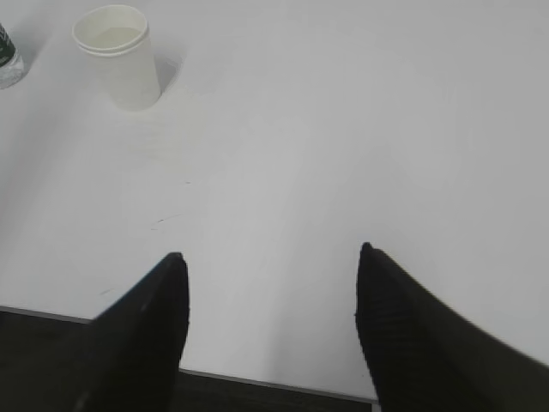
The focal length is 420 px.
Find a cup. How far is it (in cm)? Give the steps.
Pixel: (117, 55)
Edges: (96, 72), (150, 41)
Apparent span = √((150 - 96)² + (72 - 41)²) = 62 px
Real span ≈ 6.2 cm
Depth = focal length · real span / apparent span = 420 · 6.2 / 62 = 42.0 cm
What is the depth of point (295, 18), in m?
0.582
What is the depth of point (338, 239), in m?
0.379
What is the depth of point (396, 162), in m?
0.426
